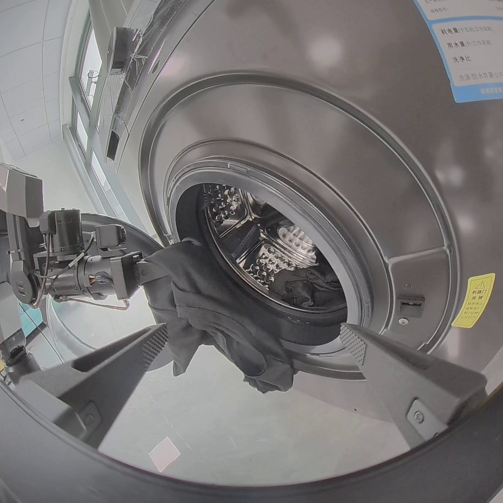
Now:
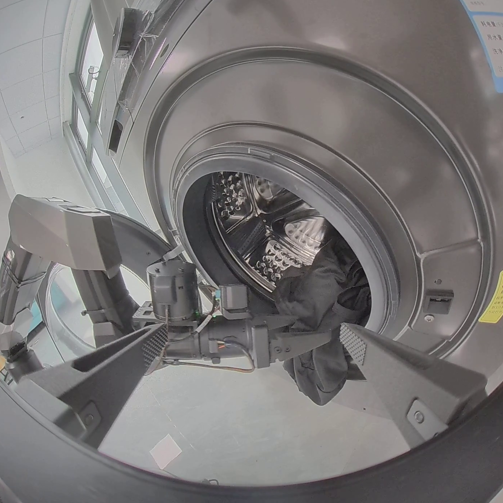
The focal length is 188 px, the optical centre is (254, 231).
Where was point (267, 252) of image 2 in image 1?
[261, 255]
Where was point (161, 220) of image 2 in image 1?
[157, 225]
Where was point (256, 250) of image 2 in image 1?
[250, 254]
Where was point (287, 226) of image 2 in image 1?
[280, 230]
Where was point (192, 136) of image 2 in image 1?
[182, 149]
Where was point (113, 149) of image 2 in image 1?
[111, 156]
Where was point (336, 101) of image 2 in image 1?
[302, 122]
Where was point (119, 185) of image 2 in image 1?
[118, 188]
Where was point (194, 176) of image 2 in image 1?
[184, 186]
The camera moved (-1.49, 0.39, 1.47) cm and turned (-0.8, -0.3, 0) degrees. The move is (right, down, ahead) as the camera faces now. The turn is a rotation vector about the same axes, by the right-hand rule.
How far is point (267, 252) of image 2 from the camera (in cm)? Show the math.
In image 1: (261, 255)
Lens distortion: small
Corrected for the turn = (261, 255) rotated by (0.8, 0.3, 0) degrees = (262, 252)
Shift in x = 262 − 267 = -5 px, too small to triangulate
Estimated depth ≈ 56.6 cm
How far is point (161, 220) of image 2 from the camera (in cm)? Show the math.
In image 1: (157, 225)
Lens distortion: too large to triangulate
Estimated depth ≈ 34.3 cm
